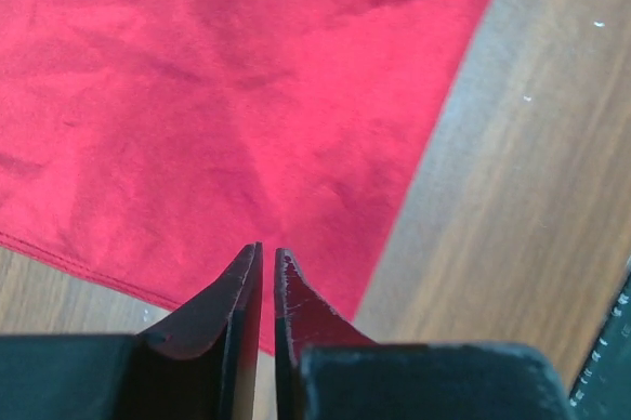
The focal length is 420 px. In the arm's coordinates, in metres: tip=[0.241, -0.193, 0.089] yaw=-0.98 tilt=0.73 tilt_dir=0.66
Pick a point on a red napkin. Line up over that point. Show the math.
Red napkin: at (178, 93)
Where the gripper would land: (282, 217)
Error right in the picture: about -0.054 m
Error up in the picture: about 0.064 m
Picture right, in the arm's axes = (cos(yaw), sin(yaw)) = (cos(-0.98), sin(-0.98)) = (0.557, -0.830)
Picture up, in the arm's axes = (-sin(yaw), cos(yaw)) = (0.830, 0.557)
Move = error right * picture right + error up * picture up = -0.054 * (0.557, -0.830) + 0.064 * (0.830, 0.557) = (0.023, 0.080) m
Goal = tip + move = (0.241, -0.193) + (0.023, 0.080) = (0.264, -0.113) m
Distance to move = sqrt(0.023^2 + 0.080^2) = 0.083 m
Lined up before moving (within 0.02 m)? 0.083 >= 0.02, so no
